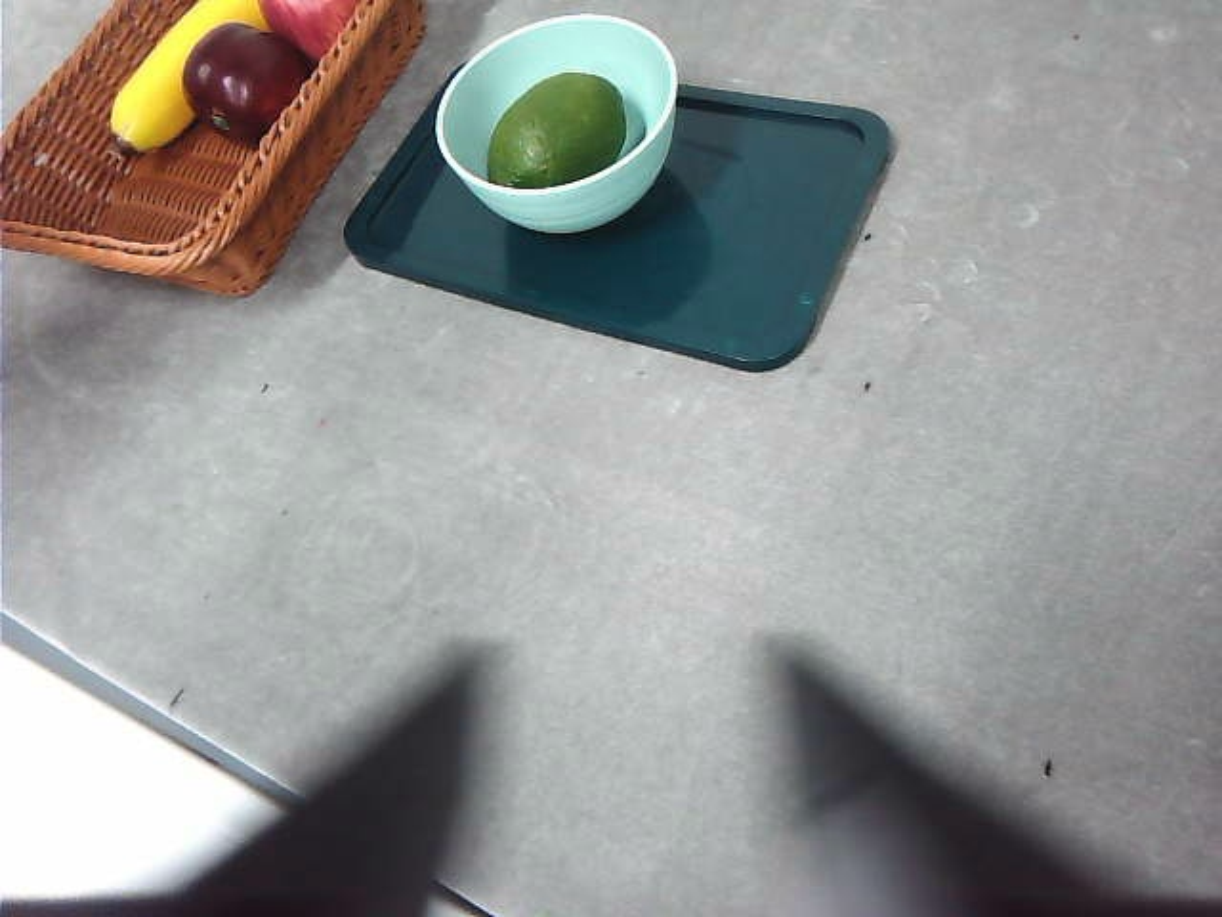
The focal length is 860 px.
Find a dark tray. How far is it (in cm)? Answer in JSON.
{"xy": [766, 211], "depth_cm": 43.2}
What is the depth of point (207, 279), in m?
0.455
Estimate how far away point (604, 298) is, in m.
0.426
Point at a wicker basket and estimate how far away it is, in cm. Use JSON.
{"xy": [184, 180], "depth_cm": 52.0}
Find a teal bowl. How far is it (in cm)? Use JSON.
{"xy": [581, 203], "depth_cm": 39.9}
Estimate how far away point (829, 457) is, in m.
0.367
